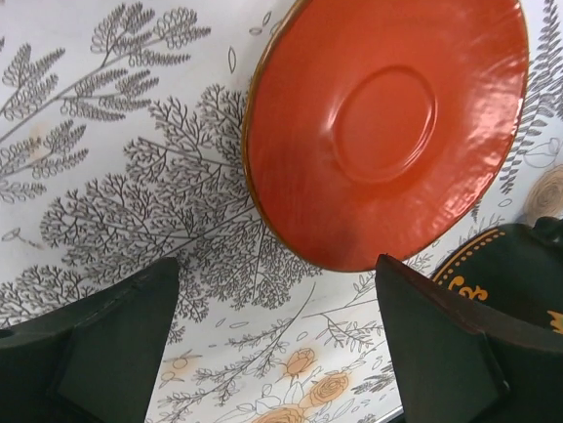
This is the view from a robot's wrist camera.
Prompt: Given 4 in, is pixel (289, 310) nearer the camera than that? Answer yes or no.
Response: No.

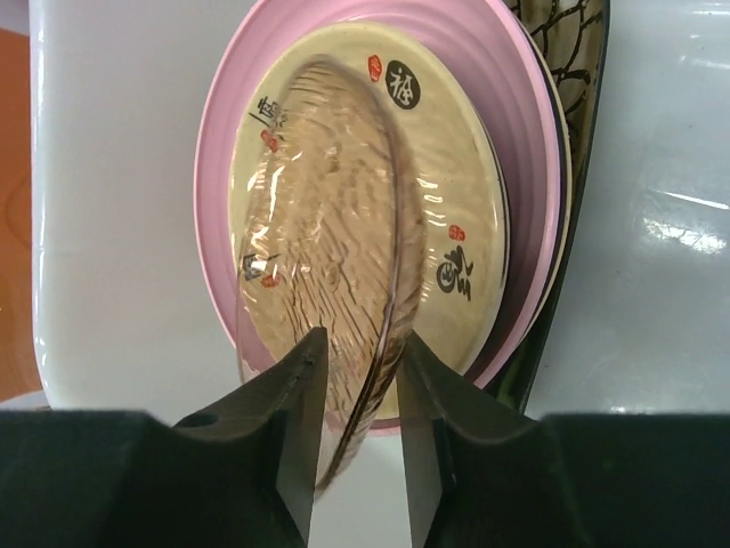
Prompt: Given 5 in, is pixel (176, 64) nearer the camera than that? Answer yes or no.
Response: No.

